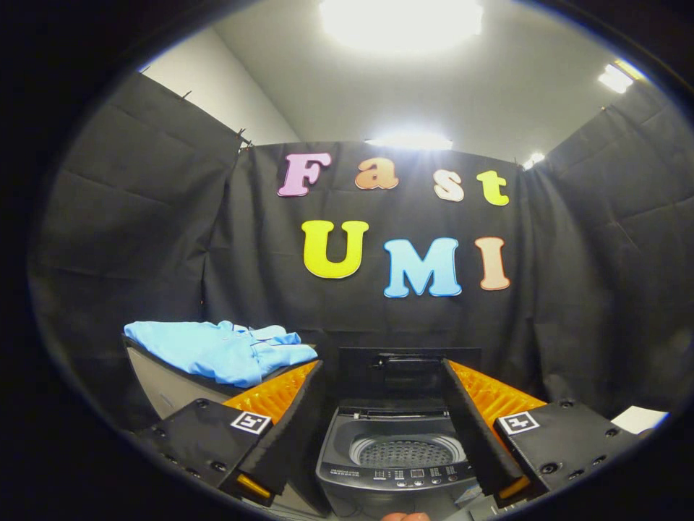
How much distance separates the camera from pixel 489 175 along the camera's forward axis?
3.377 feet

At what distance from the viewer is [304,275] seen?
1.082 meters

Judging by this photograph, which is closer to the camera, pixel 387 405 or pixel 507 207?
pixel 387 405

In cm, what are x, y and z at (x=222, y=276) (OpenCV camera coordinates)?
(-62.5, 8.2, 103.2)

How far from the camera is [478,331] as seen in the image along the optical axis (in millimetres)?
900

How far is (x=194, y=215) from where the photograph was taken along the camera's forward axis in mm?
963

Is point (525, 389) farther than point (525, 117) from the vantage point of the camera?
No

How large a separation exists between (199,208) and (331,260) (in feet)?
2.537

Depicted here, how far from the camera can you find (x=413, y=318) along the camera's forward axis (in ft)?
3.183

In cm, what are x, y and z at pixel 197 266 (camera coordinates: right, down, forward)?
(-75.9, 3.0, 98.7)

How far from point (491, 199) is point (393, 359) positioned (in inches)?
41.08

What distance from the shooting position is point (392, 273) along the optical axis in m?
1.039

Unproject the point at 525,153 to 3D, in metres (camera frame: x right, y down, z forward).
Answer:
(1.989, -1.491, 1.813)

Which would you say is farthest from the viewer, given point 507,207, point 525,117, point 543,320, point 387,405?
point 525,117

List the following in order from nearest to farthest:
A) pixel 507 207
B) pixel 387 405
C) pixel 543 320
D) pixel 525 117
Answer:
pixel 387 405, pixel 543 320, pixel 507 207, pixel 525 117

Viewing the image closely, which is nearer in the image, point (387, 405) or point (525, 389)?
point (387, 405)

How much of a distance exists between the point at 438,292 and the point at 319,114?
2.199 meters

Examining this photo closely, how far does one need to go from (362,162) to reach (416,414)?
4.308 ft

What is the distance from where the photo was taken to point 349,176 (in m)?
1.178

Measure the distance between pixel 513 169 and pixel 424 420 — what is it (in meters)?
1.448

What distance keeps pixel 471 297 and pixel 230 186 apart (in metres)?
1.409

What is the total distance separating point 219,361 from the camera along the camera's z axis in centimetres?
29.1

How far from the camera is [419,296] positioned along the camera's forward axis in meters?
0.989
